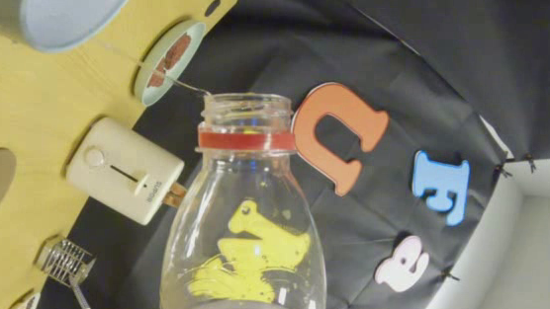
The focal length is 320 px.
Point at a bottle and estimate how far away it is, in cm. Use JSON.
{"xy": [242, 270], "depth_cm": 9.3}
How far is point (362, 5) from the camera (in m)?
0.770
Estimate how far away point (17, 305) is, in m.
0.504
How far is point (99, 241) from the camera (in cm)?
80.6
